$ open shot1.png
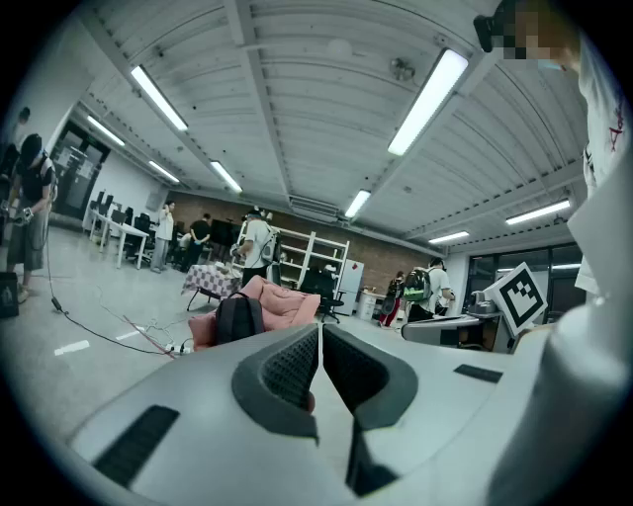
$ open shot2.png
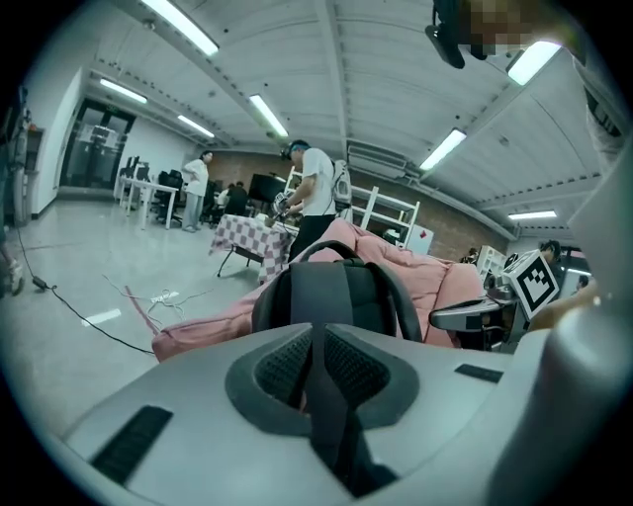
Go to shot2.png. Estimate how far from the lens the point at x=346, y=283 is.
About 0.6ft.
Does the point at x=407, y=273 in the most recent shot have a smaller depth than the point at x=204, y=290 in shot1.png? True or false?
True.
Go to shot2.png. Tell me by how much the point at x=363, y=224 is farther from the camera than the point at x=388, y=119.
About 4.1ft.
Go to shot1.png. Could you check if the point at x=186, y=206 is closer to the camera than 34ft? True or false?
True.
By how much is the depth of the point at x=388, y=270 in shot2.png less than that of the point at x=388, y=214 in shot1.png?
11.5ft.
